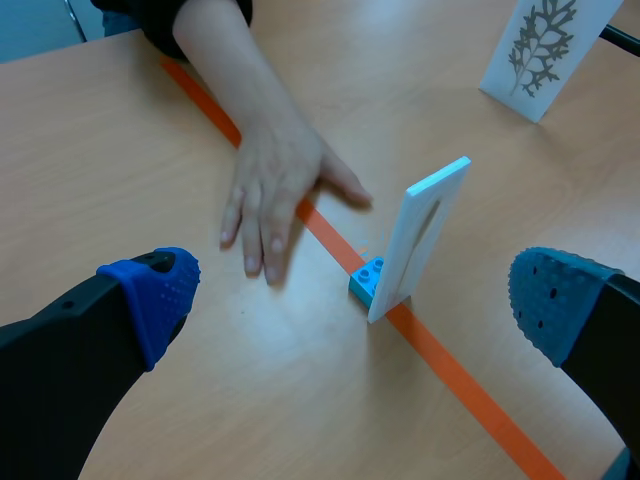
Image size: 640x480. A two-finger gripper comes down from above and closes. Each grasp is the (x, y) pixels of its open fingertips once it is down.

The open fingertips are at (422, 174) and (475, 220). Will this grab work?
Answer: Yes

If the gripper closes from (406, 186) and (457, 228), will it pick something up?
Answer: Yes

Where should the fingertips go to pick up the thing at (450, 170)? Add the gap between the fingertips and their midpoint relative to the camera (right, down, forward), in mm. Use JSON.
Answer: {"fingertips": [[378, 237], [470, 188]], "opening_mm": 73, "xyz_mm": [60, -21, 229]}

